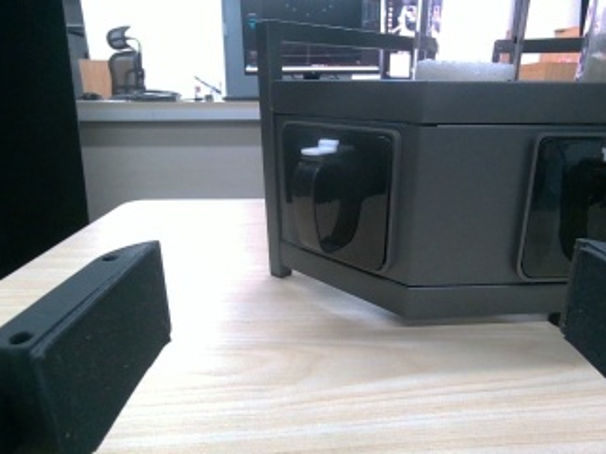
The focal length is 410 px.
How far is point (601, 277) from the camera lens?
0.08 metres

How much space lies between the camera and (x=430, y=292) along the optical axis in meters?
0.28

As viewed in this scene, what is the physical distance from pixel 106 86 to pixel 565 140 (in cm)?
328.5

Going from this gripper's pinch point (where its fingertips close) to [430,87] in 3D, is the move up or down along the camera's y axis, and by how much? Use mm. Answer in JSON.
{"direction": "up", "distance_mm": 91}

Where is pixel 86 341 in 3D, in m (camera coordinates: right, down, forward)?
(-0.036, 0.019, 0.069)

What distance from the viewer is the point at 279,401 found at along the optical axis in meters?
0.23

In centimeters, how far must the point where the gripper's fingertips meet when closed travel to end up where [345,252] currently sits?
19.9

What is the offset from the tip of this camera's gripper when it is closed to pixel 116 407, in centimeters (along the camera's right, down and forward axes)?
(-5.0, 2.6, -3.5)

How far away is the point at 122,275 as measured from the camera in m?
0.08

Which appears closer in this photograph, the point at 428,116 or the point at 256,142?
the point at 428,116

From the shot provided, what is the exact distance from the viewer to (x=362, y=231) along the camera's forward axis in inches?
11.59

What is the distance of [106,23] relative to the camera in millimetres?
2893

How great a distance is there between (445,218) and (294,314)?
13.4 cm

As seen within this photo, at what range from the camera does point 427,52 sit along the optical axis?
287 mm

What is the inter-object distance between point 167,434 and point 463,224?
0.21 meters

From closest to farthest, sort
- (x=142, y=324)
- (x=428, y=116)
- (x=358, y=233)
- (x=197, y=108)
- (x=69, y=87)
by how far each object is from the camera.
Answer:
(x=142, y=324)
(x=428, y=116)
(x=358, y=233)
(x=69, y=87)
(x=197, y=108)

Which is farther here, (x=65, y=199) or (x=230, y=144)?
(x=230, y=144)

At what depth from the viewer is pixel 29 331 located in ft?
0.20

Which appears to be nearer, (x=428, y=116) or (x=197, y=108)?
(x=428, y=116)

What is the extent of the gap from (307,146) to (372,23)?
1.81 metres

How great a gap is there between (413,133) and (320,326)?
0.491 feet

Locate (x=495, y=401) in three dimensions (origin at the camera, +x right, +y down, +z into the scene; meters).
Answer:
(0.106, 0.096, 0.220)

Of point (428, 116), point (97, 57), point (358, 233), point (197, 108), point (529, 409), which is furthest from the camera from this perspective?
point (97, 57)

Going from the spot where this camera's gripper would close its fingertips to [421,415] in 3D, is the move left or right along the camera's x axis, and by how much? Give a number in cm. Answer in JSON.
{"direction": "right", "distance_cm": 4.7}

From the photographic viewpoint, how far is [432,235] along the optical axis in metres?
0.27

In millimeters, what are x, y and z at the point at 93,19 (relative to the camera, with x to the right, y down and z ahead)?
(-1444, -1436, 2906)

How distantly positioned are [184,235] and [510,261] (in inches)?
14.11
